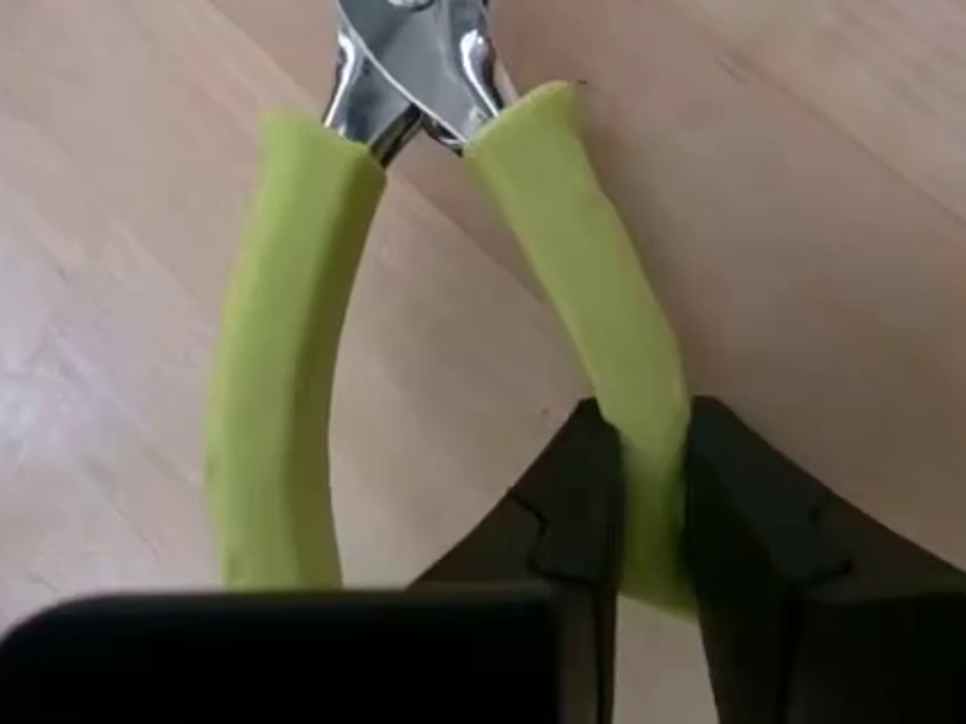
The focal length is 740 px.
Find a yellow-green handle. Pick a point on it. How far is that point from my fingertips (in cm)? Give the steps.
Where the fingertips would meet: pixel (656, 435), depth ~ 10.9 cm
Yellow-green handle: pixel (524, 154), depth ~ 9.3 cm
Ahead = object depth - fingertip depth = 9.3 - 10.9 = -1.6 cm
Right of the fingertips ~ -1.8 cm
Down from the fingertips ~ -3.8 cm
Straight-line distance = sqrt(ahead**2 + right**2 + down**2) = sqrt((-1.6)**2 + (-1.8)**2 + (-3.8)**2) = 4.5 cm
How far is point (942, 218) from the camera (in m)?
0.095
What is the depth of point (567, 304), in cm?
9.5
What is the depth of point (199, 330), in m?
0.139
